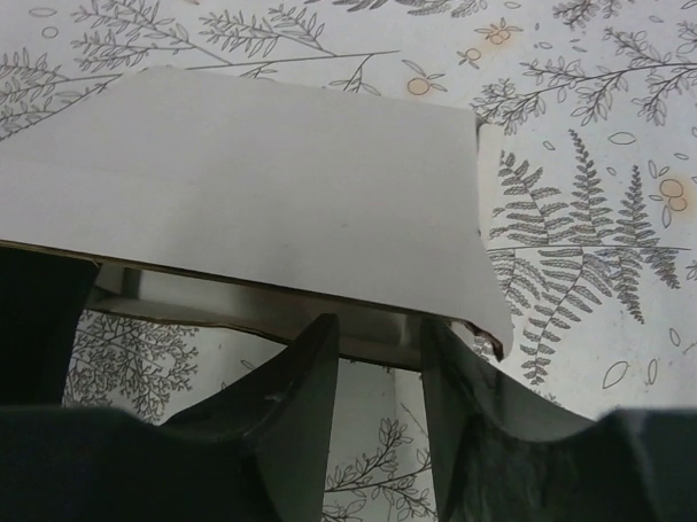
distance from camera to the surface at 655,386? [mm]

164 mm.

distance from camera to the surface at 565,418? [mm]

71 mm.

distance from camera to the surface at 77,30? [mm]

217 mm.

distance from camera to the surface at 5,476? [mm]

32 mm.

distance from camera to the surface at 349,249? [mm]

98 mm.

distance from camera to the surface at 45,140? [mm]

122 mm.

